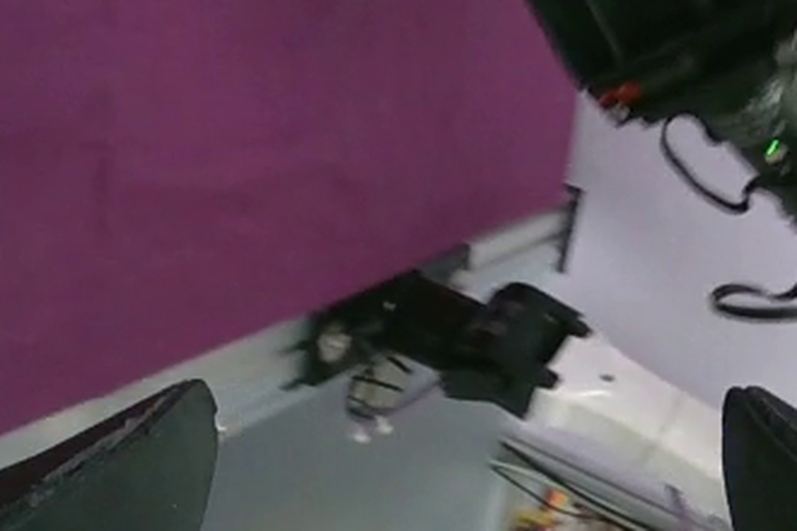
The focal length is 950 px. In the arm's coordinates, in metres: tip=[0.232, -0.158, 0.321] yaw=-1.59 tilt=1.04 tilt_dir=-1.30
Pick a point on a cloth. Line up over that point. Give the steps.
Cloth: pixel (100, 107)
Going straight down, the gripper lands: left of the picture
Offset right in the picture ≈ 0.152 m
Offset up in the picture ≈ -0.089 m
Picture right, in the arm's axes = (cos(yaw), sin(yaw)) = (cos(-1.59), sin(-1.59)) = (-0.019, -1.000)
Picture up, in the arm's axes = (-sin(yaw), cos(yaw)) = (1.000, -0.019)
Move = offset right * picture right + offset up * picture up = 0.152 * (-0.019, -1.000) + (-0.089) * (1.000, -0.019) = (-0.092, -0.150) m
New position = tip + move = (0.232, -0.158) + (-0.092, -0.150) = (0.140, -0.308) m
Distance to move = sqrt((-0.092)^2 + (-0.150)^2) = 0.176 m
Lined up before moving (within 0.02 m)? 0.176 >= 0.02, so no
